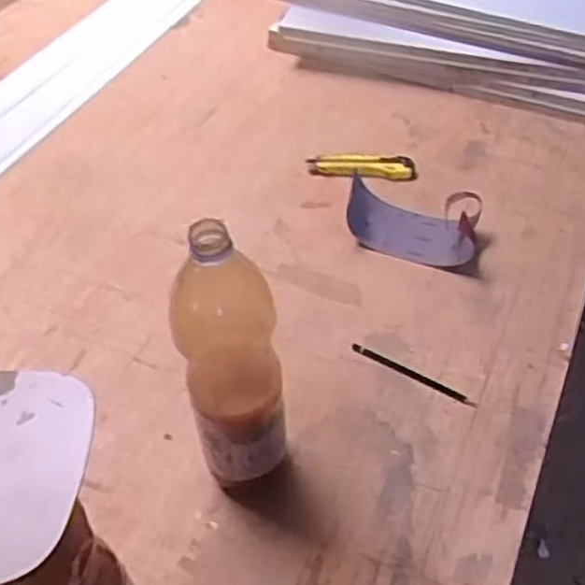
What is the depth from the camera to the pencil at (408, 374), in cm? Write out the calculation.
Edge pixels: (351, 345), (474, 404)
True size parallel to the image plane ≈ 16.2 cm
Size in the image = √((474 - 351)² + (404 - 345)²) = 136 px
Focal length ≈ 720 px
Depth = focal length × true size / size in the image = 720 × 16.2 / 136 = 85.8 cm
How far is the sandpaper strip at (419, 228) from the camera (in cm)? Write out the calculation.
Edge pixels: (345, 214), (475, 233)
True size parallel to the image plane ≈ 18.0 cm
Size in the image = √((475 - 345)² + (233 - 214)²) = 131 px
Depth = focal length × true size / size in the image = 720 × 18.0 / 131 = 98.9 cm
